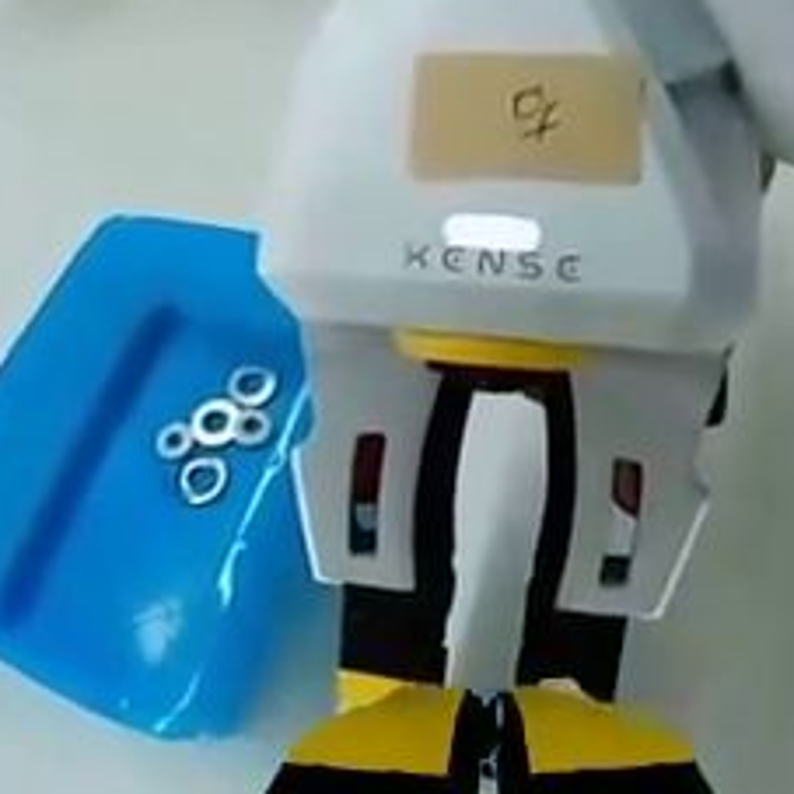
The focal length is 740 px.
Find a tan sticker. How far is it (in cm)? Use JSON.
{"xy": [494, 110], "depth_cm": 7.8}
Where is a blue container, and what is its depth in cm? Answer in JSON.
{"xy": [61, 554], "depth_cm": 23.1}
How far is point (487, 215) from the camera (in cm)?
7.7
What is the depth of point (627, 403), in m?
0.143
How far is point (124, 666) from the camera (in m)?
0.208
